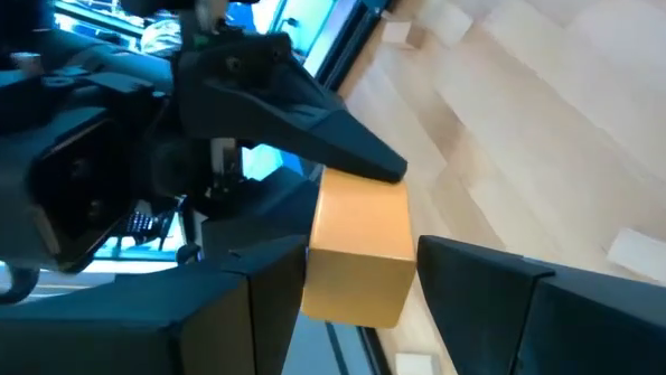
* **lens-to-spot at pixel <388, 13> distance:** 0.614 meters
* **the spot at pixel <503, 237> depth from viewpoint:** 0.393 meters
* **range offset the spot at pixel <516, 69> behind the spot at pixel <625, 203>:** 0.101 meters
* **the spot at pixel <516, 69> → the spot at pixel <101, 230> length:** 0.425 meters
